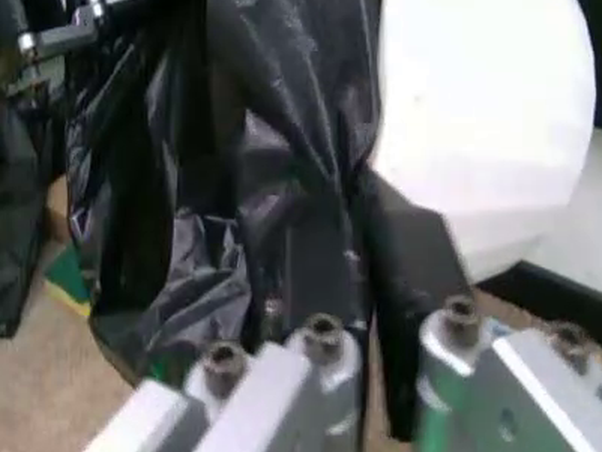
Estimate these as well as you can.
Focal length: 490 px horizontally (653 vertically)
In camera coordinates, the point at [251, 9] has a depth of 5.1in.
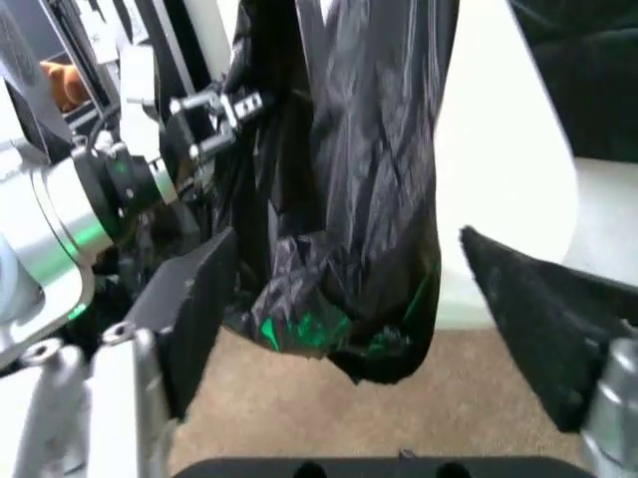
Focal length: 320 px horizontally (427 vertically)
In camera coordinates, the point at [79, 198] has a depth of 10.9in.
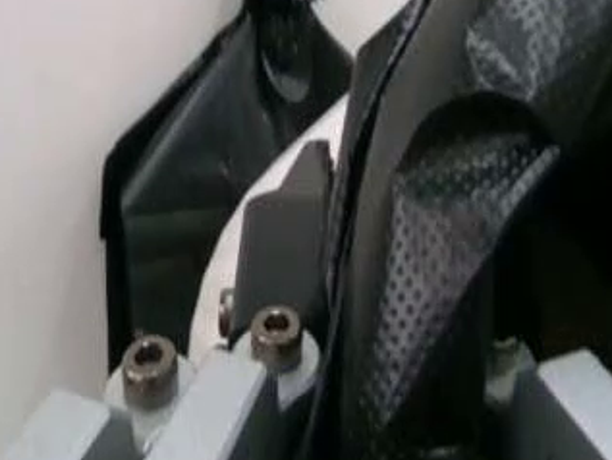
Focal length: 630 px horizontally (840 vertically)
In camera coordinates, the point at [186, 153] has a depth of 18.0in.
